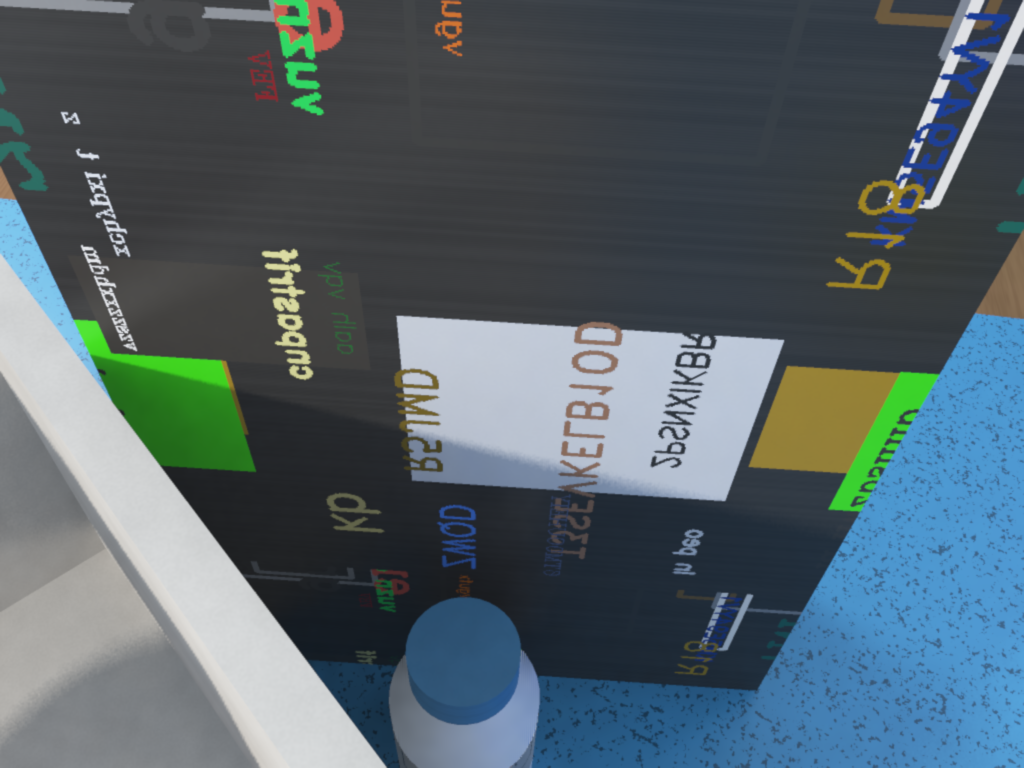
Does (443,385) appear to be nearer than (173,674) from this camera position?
Yes

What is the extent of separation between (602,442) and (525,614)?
3.88 inches

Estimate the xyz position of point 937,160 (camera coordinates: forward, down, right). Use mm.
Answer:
(170, -39, 74)

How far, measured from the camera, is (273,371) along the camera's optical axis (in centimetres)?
22.7

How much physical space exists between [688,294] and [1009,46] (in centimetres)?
7.1

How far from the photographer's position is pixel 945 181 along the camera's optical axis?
174 mm

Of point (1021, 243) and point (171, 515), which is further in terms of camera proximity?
point (1021, 243)

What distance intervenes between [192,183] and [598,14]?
0.270 feet

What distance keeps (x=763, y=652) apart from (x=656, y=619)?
43 mm

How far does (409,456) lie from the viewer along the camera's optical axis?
0.823ft

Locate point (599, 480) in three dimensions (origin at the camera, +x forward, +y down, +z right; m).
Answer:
(0.254, 0.025, 0.023)

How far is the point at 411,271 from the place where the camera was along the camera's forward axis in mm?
199

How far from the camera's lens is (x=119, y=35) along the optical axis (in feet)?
0.527

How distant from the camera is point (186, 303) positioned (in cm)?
21.1

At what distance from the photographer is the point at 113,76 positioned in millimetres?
167

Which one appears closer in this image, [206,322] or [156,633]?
[206,322]

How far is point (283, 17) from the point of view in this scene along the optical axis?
0.156 meters
